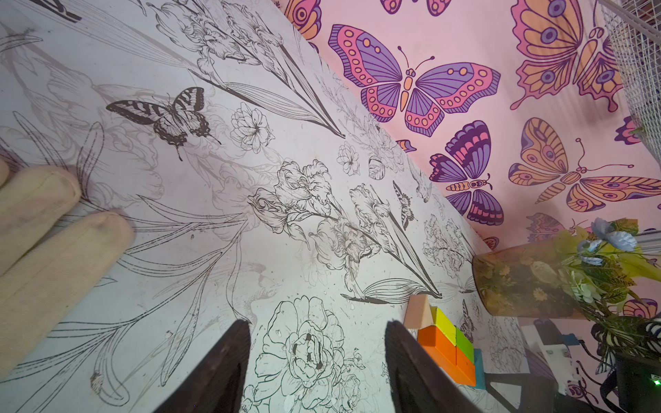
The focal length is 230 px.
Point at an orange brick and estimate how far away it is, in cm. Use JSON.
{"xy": [464, 377], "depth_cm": 35.7}
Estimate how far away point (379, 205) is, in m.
0.41
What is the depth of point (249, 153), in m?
0.27
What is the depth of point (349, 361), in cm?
26.3
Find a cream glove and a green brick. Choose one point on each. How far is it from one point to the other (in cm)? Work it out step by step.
Cream glove: pixel (49, 277), depth ≈ 13.7 cm
Green brick: pixel (441, 321), depth ≈ 36.1 cm
Offset in the image plane ≈ 37.5 cm
Depth offset = 36.1 - 13.7 = 22.4 cm
Straight-line distance = √(offset in the image plane² + depth offset²) = √(37.5² + 22.4²) = 43.7 cm
